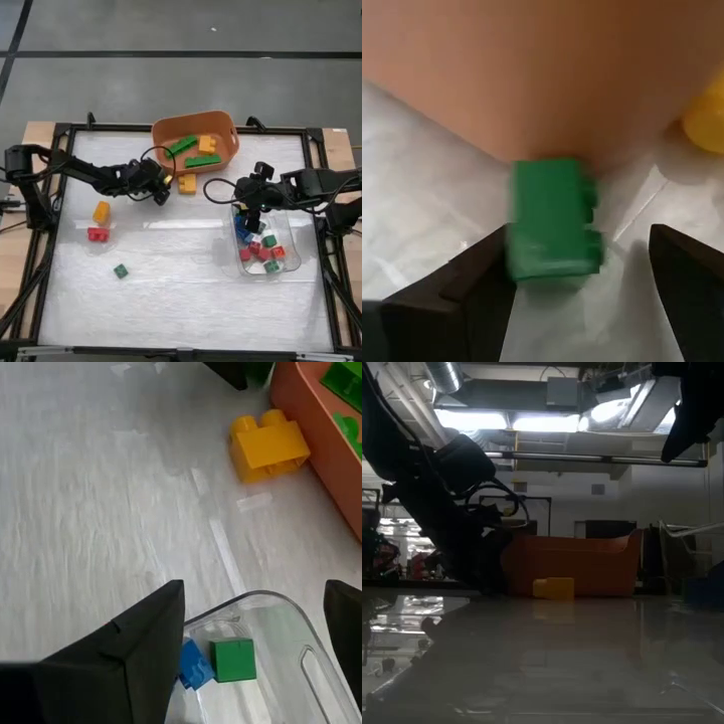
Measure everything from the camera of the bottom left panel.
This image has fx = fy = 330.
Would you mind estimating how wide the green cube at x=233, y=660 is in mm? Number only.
34

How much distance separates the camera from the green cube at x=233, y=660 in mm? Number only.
254

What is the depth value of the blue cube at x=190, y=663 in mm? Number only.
245

